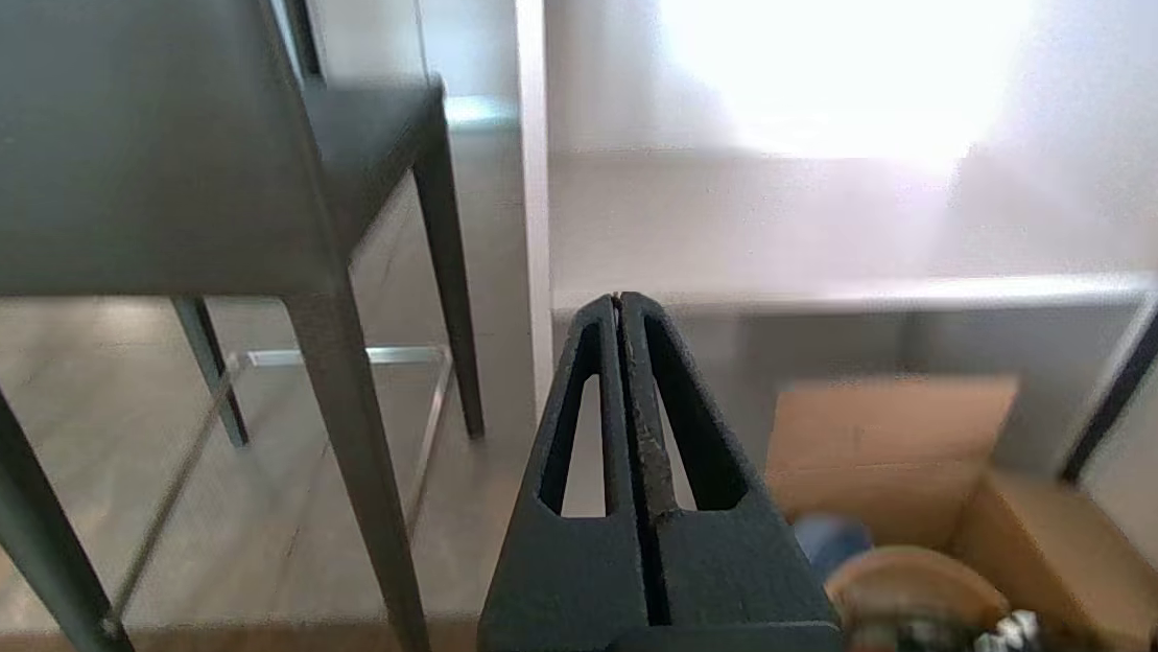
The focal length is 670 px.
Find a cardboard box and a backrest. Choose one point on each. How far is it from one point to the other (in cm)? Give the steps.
Cardboard box: pixel (882, 441), depth ≈ 64.7 cm
Backrest: pixel (108, 162), depth ≈ 39.6 cm
Difference in the image plane ≈ 62.2 cm
Depth difference = 64.7 − 39.6 = 25.1 cm
Total distance = √(difference in the image plane² + depth difference²) = √(62.2² + 25.1²) = 67.1 cm
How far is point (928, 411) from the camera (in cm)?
62.5
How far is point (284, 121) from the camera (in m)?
0.38
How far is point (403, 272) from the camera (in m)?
1.48
